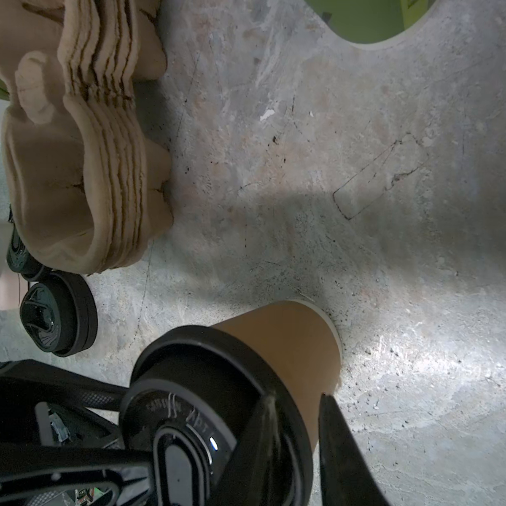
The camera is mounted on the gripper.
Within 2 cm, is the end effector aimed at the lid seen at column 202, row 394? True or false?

false

